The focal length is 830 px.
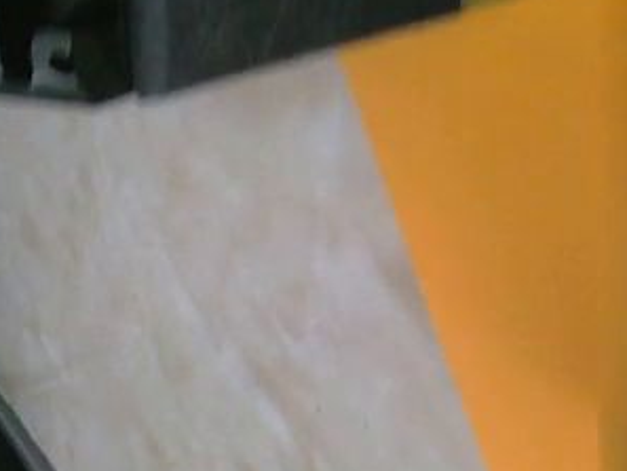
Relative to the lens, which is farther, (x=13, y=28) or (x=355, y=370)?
(x=355, y=370)

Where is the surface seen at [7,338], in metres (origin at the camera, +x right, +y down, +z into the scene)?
(-0.135, 0.046, 0.372)

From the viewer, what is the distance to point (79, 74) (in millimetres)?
93

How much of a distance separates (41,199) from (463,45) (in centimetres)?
21.4

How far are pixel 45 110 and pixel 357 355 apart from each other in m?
0.175

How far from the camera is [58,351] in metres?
0.318

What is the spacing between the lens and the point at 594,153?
0.379ft

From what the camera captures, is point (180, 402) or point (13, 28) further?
point (180, 402)

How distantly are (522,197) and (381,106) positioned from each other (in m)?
0.036

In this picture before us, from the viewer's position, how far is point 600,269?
116mm

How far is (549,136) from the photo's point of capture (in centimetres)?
12.2

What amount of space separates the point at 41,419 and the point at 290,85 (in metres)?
0.233

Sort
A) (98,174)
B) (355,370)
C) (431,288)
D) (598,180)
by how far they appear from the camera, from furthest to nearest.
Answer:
(98,174) > (355,370) > (431,288) > (598,180)

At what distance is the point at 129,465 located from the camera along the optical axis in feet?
0.904

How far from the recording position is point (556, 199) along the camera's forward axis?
0.122 m

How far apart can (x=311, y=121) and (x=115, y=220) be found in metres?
0.108

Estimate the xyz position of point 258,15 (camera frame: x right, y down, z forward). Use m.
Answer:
(-0.005, -0.021, 0.084)

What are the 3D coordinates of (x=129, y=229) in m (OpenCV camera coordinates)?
(-0.054, -0.001, 0.249)

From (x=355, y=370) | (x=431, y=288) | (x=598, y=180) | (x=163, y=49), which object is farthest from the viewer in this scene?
(x=355, y=370)

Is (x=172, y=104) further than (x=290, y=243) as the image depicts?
Yes

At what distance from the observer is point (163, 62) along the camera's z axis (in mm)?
87

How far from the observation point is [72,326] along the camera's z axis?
0.987 ft

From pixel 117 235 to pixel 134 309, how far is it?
0.023m
